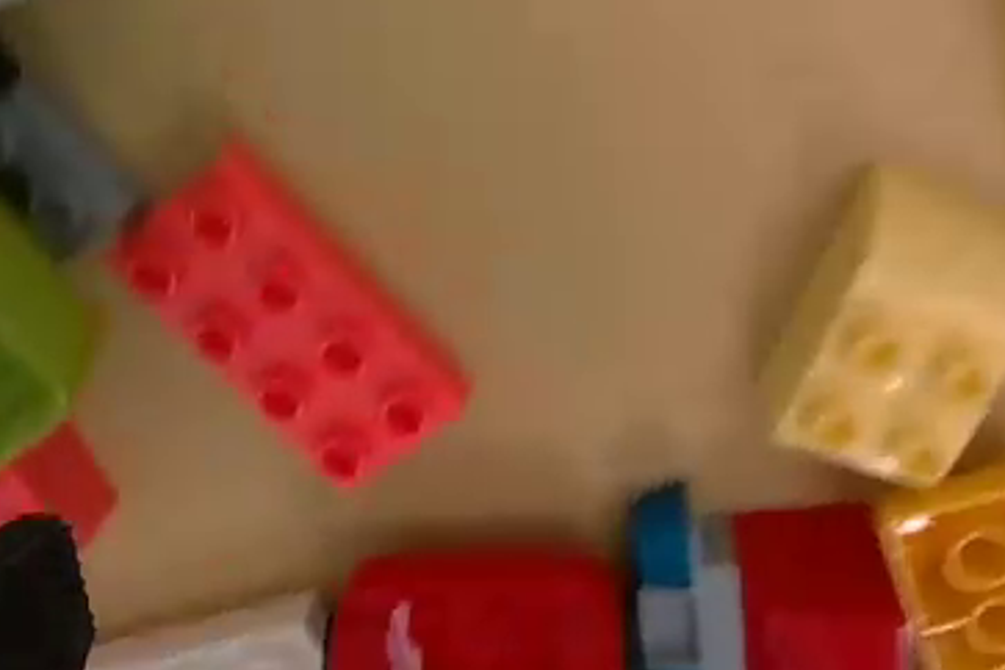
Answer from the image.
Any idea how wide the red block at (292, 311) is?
Maybe 0.033 metres.
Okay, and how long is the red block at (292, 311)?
Roughly 0.063 metres at its longest.
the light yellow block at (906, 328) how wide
0.037 metres
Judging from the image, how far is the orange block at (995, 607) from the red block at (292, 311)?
Estimated: 0.141 metres.
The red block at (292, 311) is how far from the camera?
Approximately 0.193 metres.
